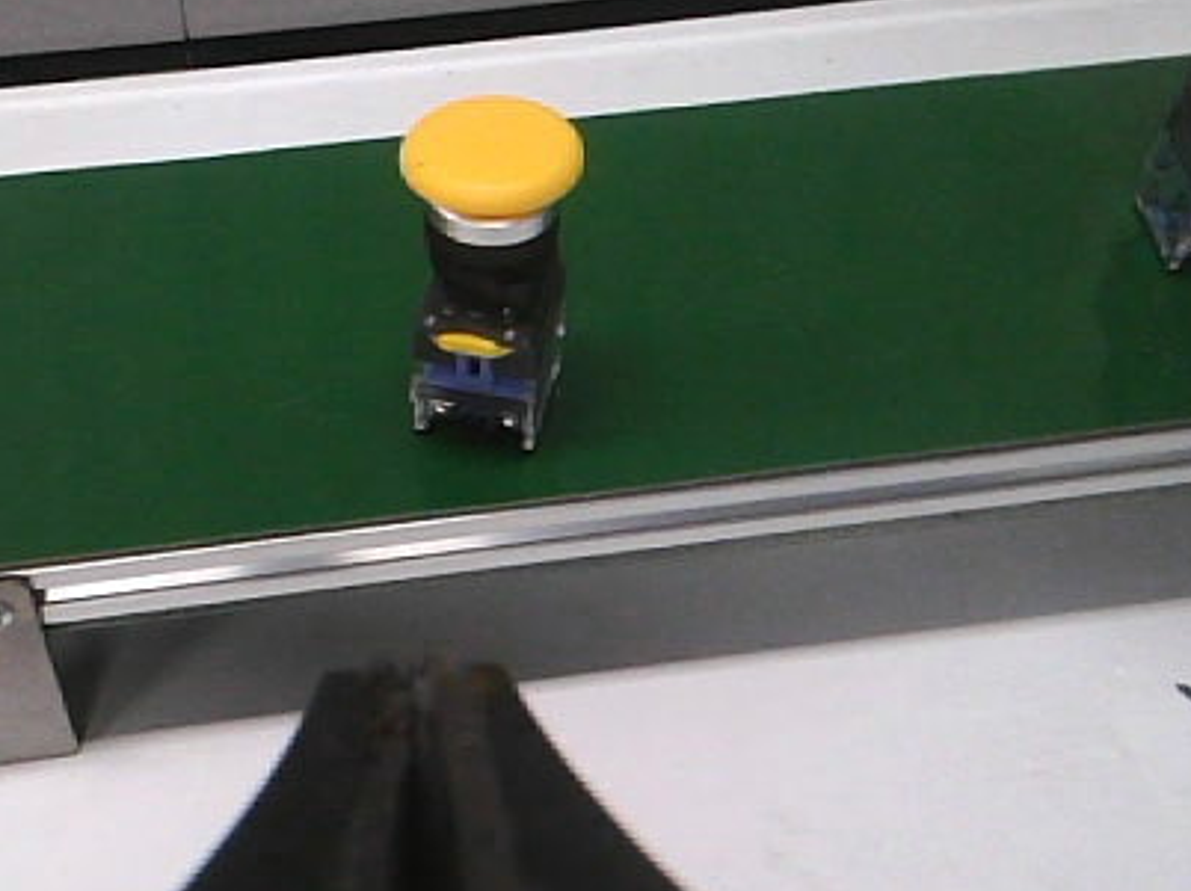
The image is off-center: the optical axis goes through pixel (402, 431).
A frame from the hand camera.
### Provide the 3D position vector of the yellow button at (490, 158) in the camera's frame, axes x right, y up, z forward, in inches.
(0.7, 2.2, 11.8)

